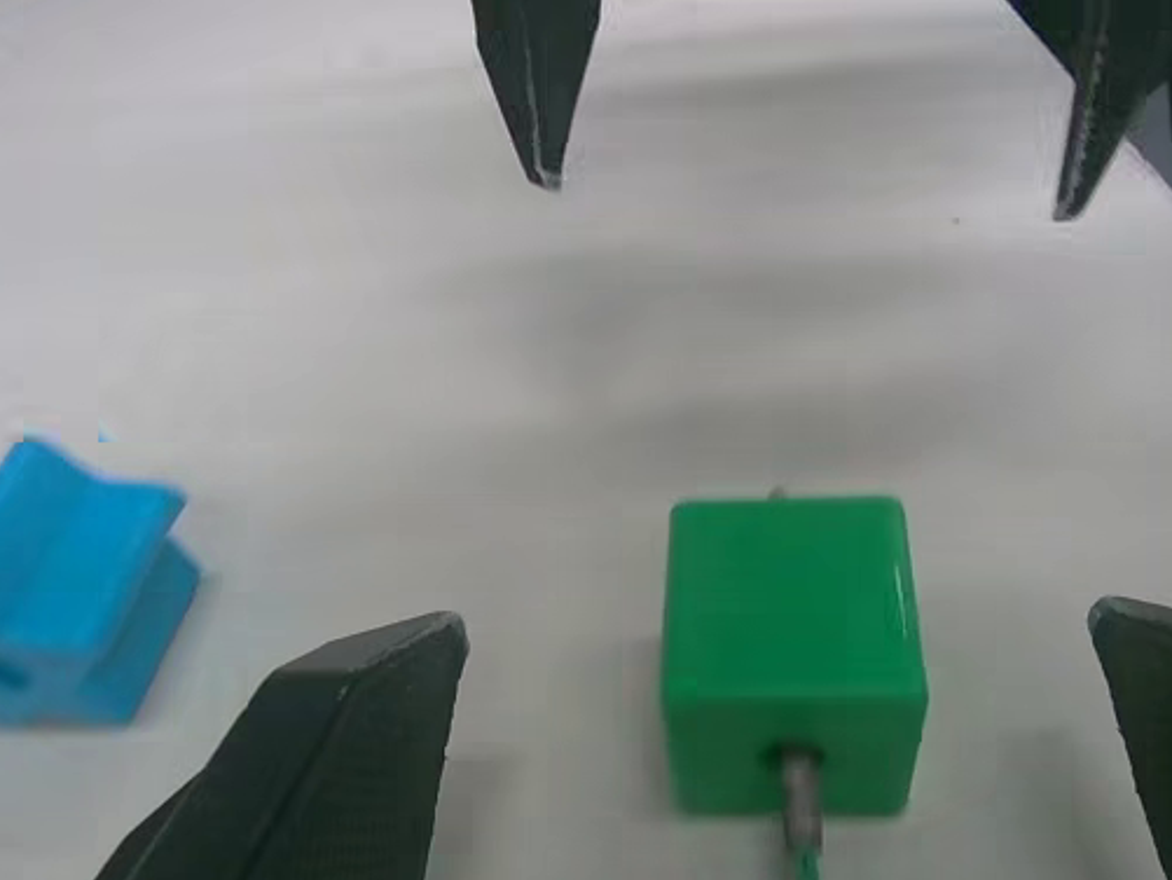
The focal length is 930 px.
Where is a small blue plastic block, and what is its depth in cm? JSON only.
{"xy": [71, 583], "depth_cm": 12.1}
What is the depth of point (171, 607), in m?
0.139
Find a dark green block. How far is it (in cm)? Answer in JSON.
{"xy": [794, 630], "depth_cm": 10.0}
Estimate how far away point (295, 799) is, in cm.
6.2
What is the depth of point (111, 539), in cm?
12.6
